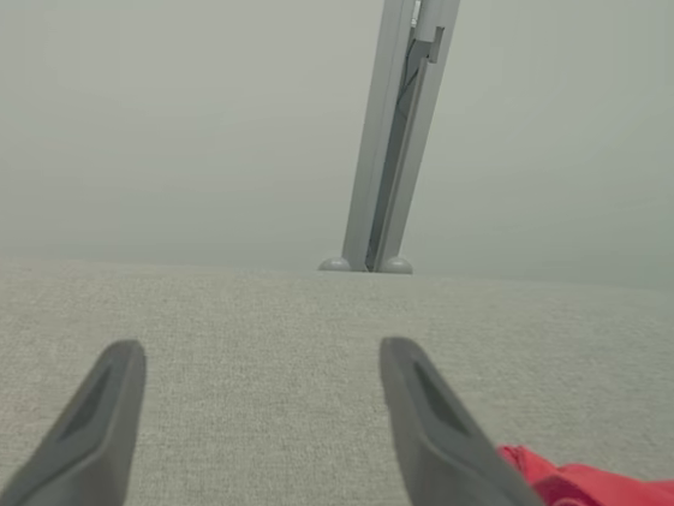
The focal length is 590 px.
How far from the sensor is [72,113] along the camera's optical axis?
0.632 m

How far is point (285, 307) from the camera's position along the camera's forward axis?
36.7 centimetres

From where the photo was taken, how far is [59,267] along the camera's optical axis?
385mm

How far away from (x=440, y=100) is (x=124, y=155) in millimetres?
359

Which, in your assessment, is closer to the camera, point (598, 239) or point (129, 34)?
point (129, 34)

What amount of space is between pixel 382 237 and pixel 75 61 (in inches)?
15.93

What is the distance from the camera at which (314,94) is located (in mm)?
656

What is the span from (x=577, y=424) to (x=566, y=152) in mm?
504

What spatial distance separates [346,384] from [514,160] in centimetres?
50.5

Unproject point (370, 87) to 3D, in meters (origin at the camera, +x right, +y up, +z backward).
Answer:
(0.035, 0.178, -0.661)

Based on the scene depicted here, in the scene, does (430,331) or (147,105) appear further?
(147,105)

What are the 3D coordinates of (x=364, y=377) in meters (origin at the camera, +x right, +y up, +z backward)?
(0.015, -0.065, -0.303)

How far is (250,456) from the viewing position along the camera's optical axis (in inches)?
9.44

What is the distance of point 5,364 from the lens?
27.6 cm

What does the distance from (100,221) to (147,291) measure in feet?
1.212

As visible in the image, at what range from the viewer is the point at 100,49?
0.607m

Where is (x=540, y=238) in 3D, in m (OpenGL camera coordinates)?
(0.255, 0.017, -0.775)

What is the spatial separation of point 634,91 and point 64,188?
2.148 ft

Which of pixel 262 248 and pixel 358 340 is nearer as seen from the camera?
pixel 358 340

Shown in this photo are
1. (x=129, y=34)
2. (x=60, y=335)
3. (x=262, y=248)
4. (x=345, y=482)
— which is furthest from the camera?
(x=262, y=248)

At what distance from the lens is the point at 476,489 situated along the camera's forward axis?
7.3 cm

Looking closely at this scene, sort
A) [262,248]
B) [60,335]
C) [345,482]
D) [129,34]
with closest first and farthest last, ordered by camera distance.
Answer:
[345,482]
[60,335]
[129,34]
[262,248]

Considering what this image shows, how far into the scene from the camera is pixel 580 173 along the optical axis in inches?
29.08
